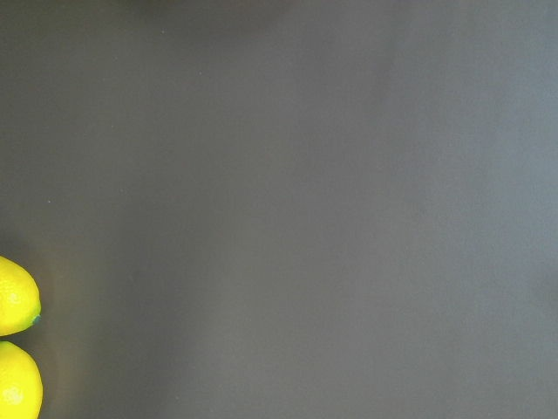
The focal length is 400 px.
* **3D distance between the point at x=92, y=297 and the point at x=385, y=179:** 30.1 cm
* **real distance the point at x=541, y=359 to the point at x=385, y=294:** 15.7 cm
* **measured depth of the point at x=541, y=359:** 37.5 cm
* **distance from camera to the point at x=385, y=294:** 38.1 cm
